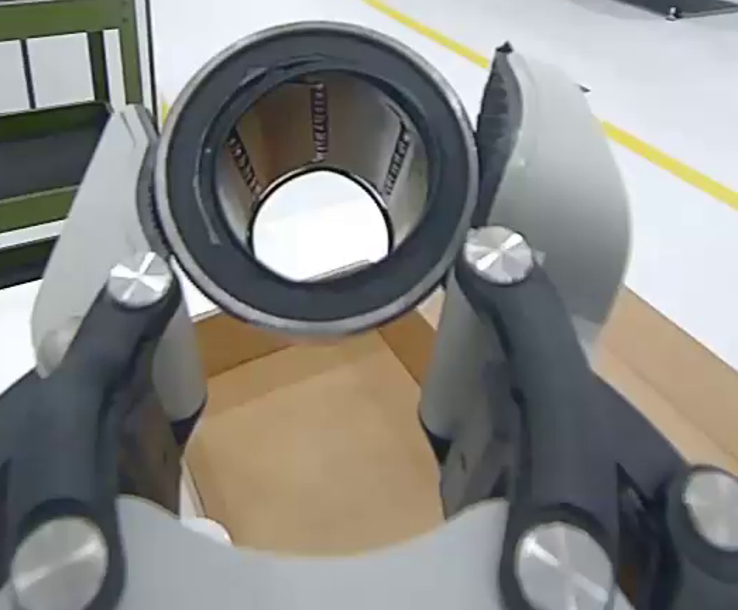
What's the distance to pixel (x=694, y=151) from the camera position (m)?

Maybe 2.12m.

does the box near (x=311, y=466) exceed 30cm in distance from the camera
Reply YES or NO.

YES

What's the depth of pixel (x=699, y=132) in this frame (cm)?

Roughly 222cm from the viewpoint.

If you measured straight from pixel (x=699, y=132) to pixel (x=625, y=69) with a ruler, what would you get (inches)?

I'd say 21in.

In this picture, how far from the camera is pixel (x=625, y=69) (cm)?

Roughly 261cm.

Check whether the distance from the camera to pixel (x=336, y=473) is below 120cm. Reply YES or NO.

YES

